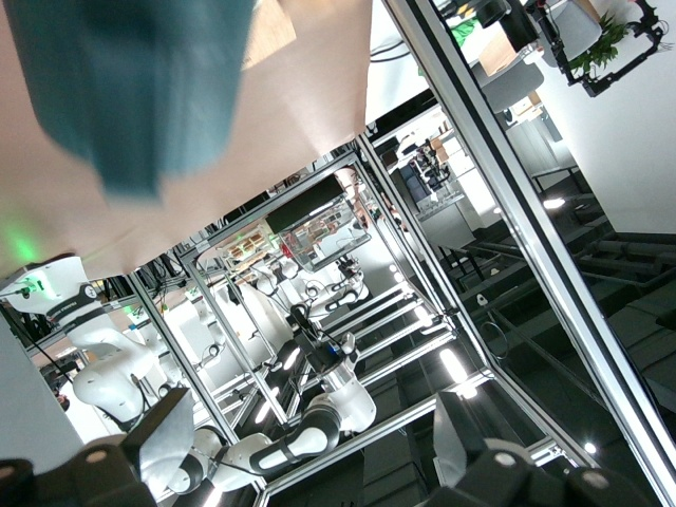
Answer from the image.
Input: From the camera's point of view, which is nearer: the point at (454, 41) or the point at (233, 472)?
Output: the point at (454, 41)
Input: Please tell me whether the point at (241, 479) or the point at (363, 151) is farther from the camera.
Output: the point at (363, 151)
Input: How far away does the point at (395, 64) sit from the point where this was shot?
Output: 116.8 centimeters
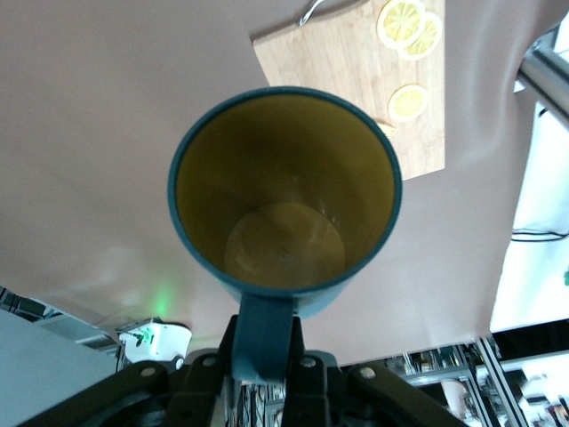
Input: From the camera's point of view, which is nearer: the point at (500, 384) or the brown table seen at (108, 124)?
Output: the brown table seen at (108, 124)
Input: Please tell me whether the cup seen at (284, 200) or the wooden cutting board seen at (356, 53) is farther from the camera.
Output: the wooden cutting board
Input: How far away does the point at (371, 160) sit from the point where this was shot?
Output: 14.1 centimeters
